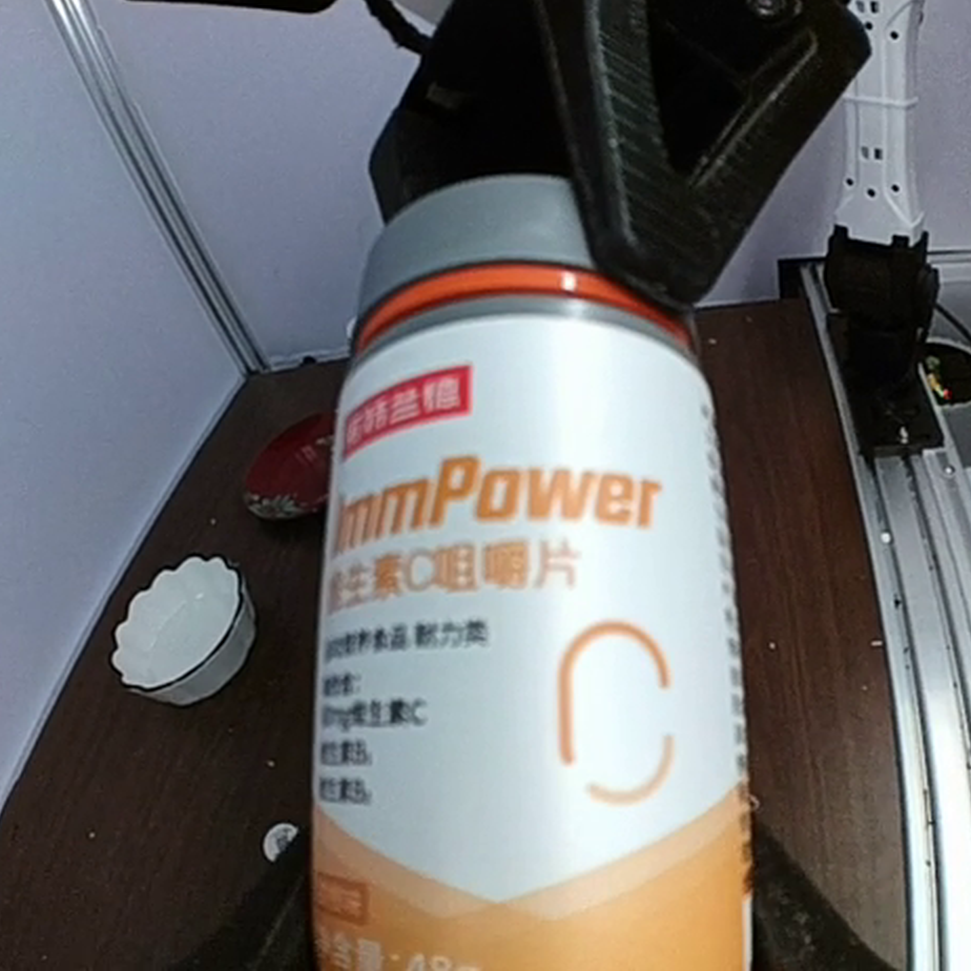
Along the viewing direction, how far away is the grey cap located at column 503, row 219, in cm?
8.2

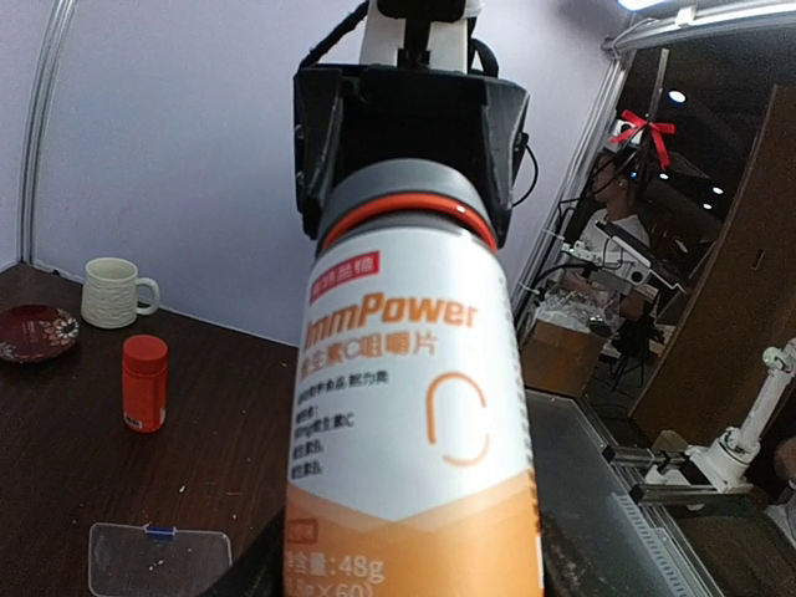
Along the viewing direction, how far away is the orange bottle located at column 144, row 363, in cm?
37.7

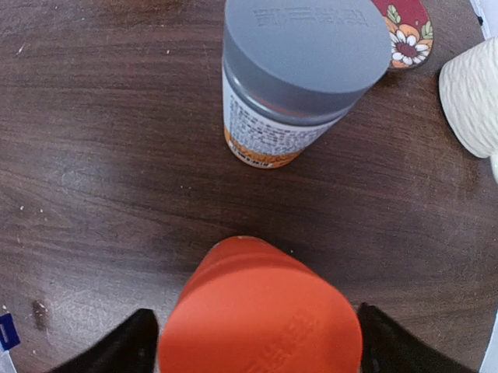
Along the viewing direction, how far away is the orange cap located at column 254, row 312, in cm?
5.4

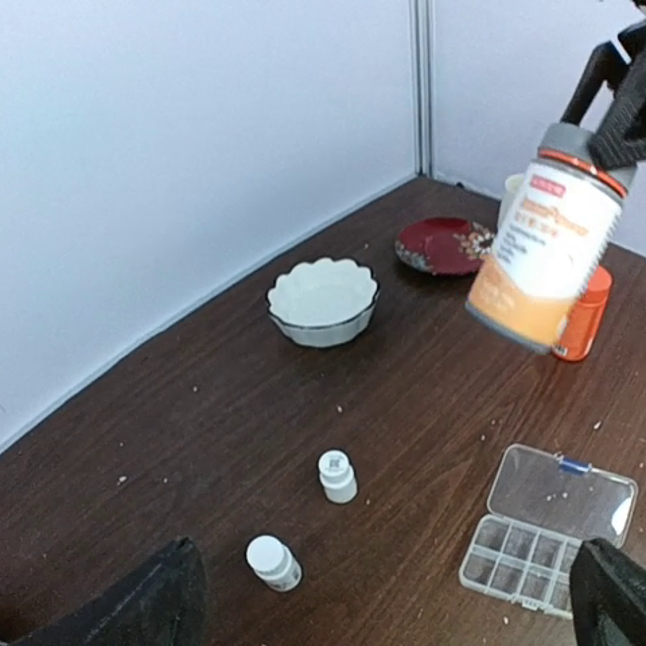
Along the viewing direction, how far away is the orange bottle located at column 575, row 343, in cm?
48.0

